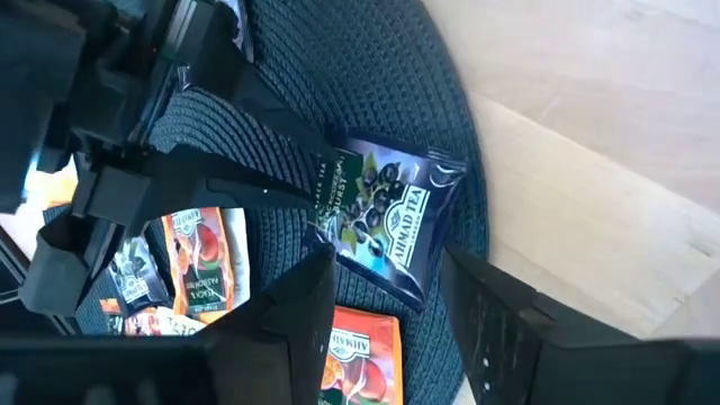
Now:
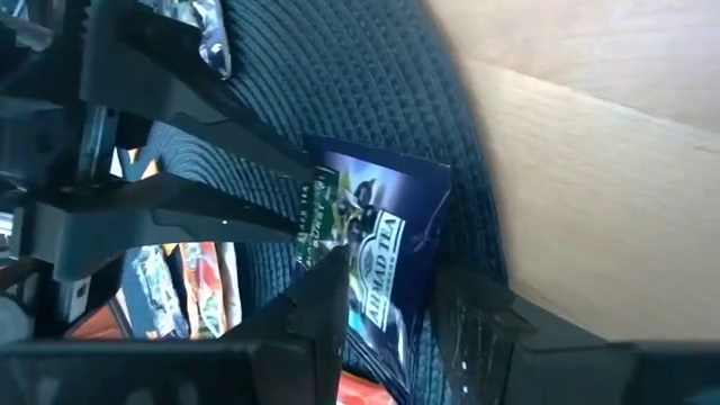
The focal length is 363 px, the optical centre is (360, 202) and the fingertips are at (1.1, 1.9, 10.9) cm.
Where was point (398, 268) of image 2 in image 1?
[422, 224]
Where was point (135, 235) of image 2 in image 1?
[190, 199]
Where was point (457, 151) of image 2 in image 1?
[462, 152]
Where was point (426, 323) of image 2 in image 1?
[435, 278]
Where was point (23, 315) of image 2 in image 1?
[82, 268]
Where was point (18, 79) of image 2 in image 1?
[119, 59]
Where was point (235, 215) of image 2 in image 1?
[273, 186]
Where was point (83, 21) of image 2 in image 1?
[175, 8]
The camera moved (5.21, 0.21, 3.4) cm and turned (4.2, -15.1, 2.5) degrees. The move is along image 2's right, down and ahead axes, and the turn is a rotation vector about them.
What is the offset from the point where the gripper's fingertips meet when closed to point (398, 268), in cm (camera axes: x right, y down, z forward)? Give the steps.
In image 1: (422, 224)
Lens distortion: small
With the camera's turn undone = (422, 224) rotated by (-4.2, 15.1, -2.5) degrees = (530, 249)
Parallax in x = 530 - 398 = 132 px
Pixels from centre = 530 - 360 = 170 px
Depth = (focal length * move right - pixels from centre * move ahead) / parallax = (363 * 5.21 - 170 * 3.4) / 132 = (1891.23 - 578) / 132 = 1313.23 / 132 = 9.9 cm
Right of the camera = (x - centre x) * depth / focal length = (398 - 360) * 9.9 / 363 = 1.0 cm
Down from the camera = (y - centre y) * depth / focal length = (268 - 202) * 9.9 / 363 = 1.8 cm
From the fingertips = (right, down, depth) - fingertips = (1.0, 1.8, 9.9) - (1.1, 1.9, 10.9) = (-0.1, -0.1, -1.0) cm
Would closing now pinch that exact spot? yes
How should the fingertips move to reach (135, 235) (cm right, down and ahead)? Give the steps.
In image 1: (190, 199)
Lens distortion: small
With the camera's turn undone = (190, 199) rotated by (-4.2, 15.1, -2.5) degrees = (296, 230)
Parallax in x = 296 - 135 = 161 px
Pixels from centre = 296 - 360 = -64 px
Depth = (focal length * move right - pixels from centre * move ahead) / parallax = (363 * 5.21 - (-64) * 3.4) / 161 = (1891.23 - (-217.6)) / 161 = 2108.83 / 161 = 13.1 cm
Right of the camera = (x - centre x) * depth / focal length = (135 - 360) * 13.1 / 363 = -8.1 cm
Down from the camera = (y - centre y) * depth / focal length = (235 - 202) * 13.1 / 363 = 1.2 cm
From the fingertips = (right, down, depth) - fingertips = (-8.1, 1.2, 13.1) - (1.1, 1.9, 10.9) = (-9.2, -0.7, 2.2) cm
Would closing now pinch that exact spot? no
